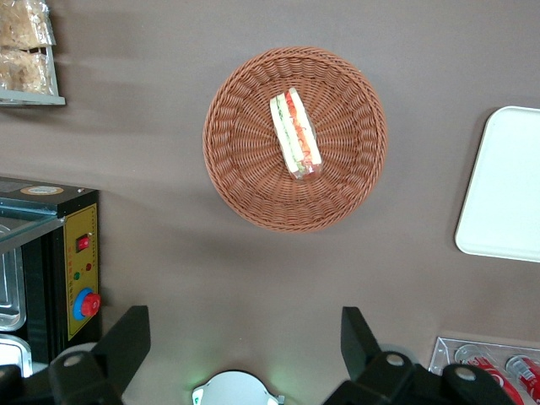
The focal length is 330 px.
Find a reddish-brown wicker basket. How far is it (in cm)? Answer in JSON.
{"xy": [250, 176], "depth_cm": 58.2}
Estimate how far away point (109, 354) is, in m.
0.112
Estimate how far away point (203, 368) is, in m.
0.708
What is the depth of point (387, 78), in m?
0.545
